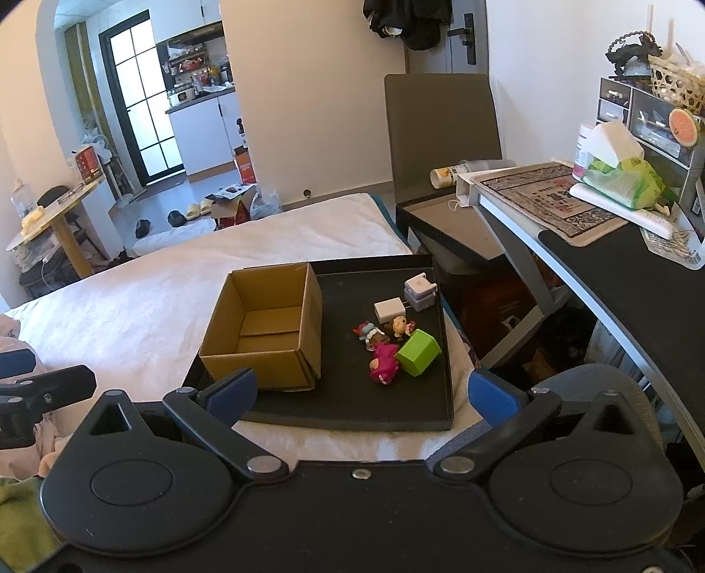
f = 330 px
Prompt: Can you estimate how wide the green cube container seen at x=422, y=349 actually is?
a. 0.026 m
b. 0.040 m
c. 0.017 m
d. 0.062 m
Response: d

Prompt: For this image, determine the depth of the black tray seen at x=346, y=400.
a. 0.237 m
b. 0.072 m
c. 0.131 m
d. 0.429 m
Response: d

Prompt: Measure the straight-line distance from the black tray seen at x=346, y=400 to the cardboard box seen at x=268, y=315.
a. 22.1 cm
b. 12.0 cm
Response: a

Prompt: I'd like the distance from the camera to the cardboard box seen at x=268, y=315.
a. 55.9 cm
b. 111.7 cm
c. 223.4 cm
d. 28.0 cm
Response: a

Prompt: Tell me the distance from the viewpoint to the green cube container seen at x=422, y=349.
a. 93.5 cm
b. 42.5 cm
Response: b

